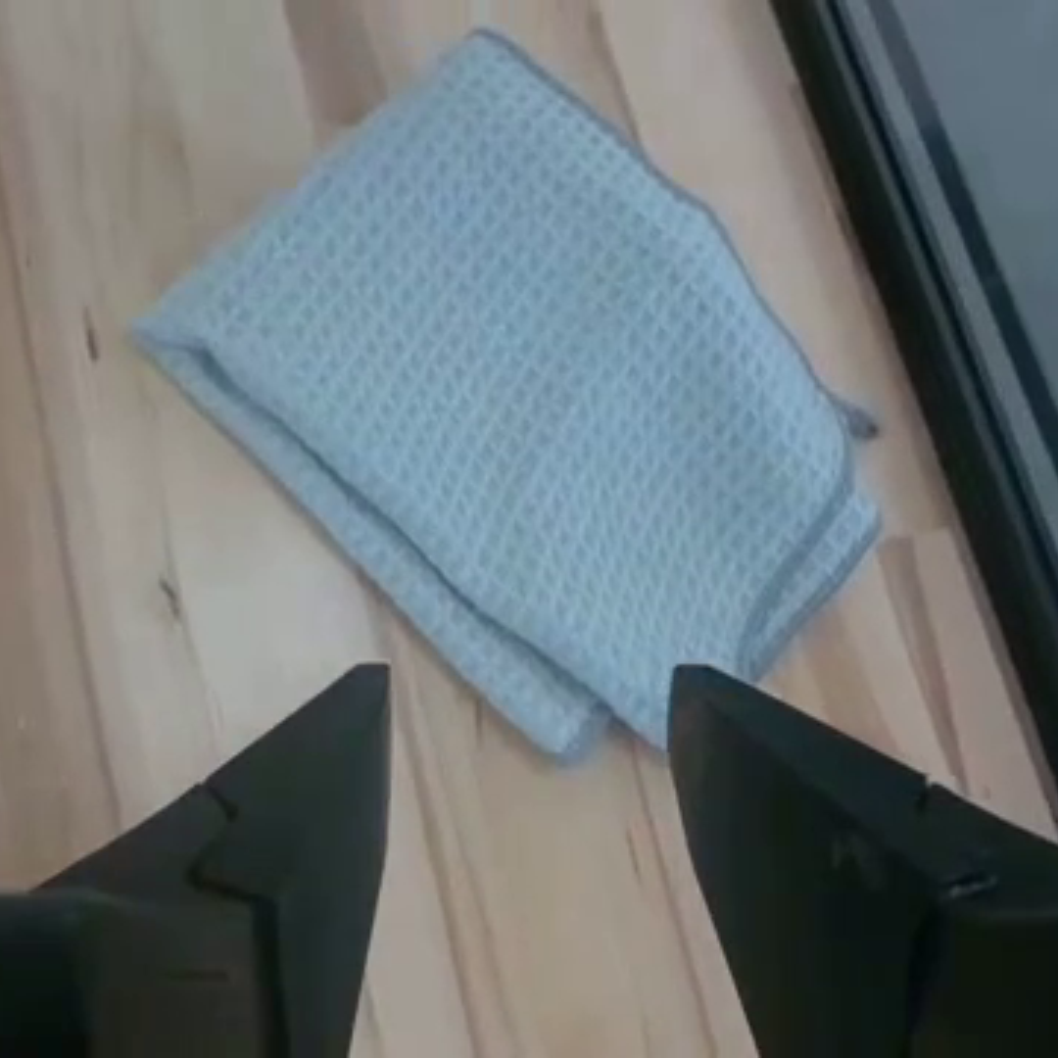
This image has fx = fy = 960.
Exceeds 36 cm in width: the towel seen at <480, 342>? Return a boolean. False
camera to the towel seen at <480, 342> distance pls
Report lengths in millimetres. ~312 mm
